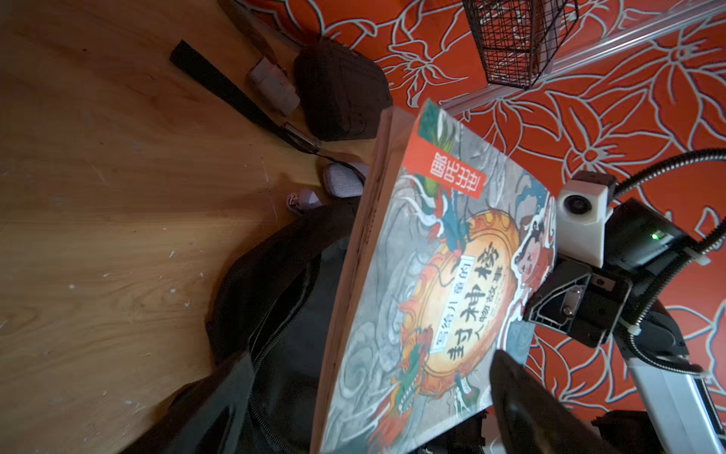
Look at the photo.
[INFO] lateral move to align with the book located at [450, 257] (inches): right 2
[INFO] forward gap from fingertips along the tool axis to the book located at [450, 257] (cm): 5
